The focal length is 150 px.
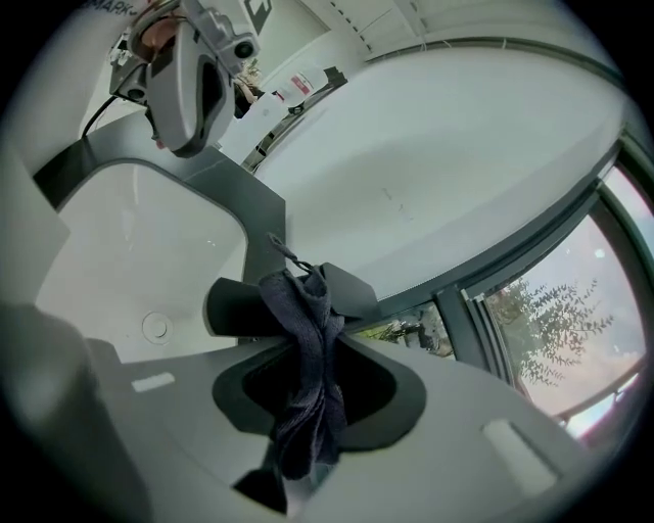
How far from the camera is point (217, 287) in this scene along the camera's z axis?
3.70 inches

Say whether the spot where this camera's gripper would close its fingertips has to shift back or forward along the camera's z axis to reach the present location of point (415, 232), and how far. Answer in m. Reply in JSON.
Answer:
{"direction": "forward", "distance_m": 0.119}

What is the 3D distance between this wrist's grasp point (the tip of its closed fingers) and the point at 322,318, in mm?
25

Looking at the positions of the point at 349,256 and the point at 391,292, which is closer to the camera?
the point at 349,256

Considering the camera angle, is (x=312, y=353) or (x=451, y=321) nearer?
(x=312, y=353)

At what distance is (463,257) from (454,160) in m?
0.230

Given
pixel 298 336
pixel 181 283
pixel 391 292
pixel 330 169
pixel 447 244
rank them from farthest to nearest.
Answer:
1. pixel 330 169
2. pixel 391 292
3. pixel 447 244
4. pixel 181 283
5. pixel 298 336

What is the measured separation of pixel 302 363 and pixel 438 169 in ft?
1.223

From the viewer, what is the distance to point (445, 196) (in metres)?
0.212

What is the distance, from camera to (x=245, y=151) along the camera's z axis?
1.232m

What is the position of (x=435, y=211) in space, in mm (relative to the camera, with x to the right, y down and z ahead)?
(184, -76, 214)

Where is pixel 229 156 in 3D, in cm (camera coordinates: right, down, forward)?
(-95.9, -103.0, 125.2)

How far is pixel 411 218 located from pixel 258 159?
6.755 feet

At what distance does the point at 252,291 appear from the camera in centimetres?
12.1

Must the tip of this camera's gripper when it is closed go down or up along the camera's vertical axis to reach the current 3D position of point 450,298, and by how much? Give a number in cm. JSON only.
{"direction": "down", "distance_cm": 6.3}

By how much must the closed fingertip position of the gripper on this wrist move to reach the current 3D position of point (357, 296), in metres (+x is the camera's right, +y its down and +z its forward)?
(0.037, -0.018, 0.027)

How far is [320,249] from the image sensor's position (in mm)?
343

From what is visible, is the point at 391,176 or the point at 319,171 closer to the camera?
the point at 391,176

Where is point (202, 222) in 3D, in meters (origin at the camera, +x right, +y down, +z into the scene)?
(-0.212, -0.063, 0.226)

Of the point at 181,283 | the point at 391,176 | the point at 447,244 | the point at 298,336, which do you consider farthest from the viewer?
the point at 391,176

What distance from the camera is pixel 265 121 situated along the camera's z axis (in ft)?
3.413

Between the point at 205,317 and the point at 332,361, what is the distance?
0.287ft

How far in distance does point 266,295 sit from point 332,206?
331mm

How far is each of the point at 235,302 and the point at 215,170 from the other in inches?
13.77

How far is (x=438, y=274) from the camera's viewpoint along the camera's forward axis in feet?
1.161

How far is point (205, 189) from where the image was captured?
24.9 cm

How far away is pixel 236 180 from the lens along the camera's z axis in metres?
0.332
